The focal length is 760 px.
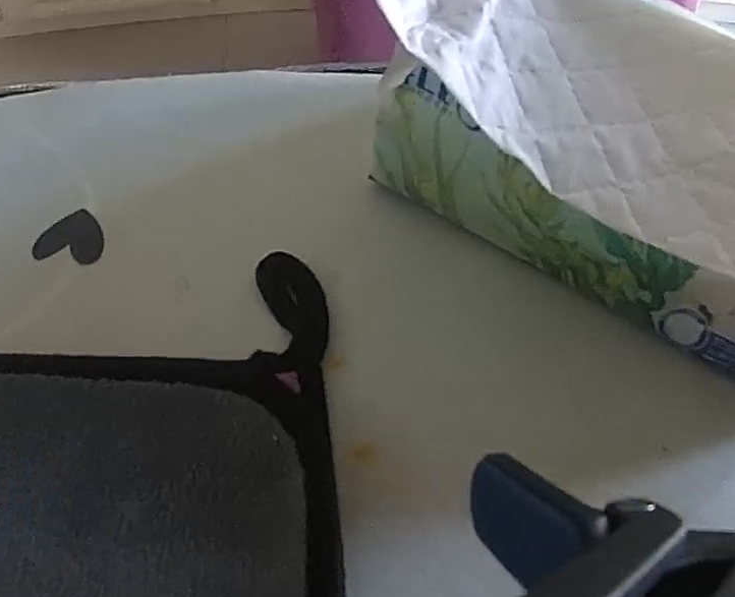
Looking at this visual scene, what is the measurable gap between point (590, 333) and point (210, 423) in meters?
0.12

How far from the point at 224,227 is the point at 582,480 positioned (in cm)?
14.8

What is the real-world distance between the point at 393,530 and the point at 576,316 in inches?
3.73

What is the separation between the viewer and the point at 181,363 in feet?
0.73

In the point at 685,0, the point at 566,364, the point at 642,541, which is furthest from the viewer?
the point at 685,0

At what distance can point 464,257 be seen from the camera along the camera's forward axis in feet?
0.85

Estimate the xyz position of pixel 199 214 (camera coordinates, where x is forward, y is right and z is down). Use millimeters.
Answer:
(267, -60, -30)

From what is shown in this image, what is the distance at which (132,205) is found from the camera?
26.9cm

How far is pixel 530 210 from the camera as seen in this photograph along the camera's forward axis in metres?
0.22

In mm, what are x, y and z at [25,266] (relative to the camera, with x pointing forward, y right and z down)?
(251, -121, -11)

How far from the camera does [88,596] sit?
17.7cm

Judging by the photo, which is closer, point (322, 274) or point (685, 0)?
point (322, 274)

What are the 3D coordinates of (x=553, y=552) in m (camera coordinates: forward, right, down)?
(0.103, 0.028, 0.036)

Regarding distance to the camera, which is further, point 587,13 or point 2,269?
point 2,269

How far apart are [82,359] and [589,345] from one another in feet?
0.53

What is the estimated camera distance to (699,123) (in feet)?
0.64

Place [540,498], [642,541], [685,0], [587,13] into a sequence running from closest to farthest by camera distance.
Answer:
[642,541], [540,498], [587,13], [685,0]

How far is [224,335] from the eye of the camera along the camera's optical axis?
238 mm

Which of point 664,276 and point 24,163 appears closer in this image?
point 664,276

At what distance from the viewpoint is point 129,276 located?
9.85 inches

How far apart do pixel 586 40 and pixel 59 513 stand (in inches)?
7.91

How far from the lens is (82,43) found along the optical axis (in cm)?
152.1

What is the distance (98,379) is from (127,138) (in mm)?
115
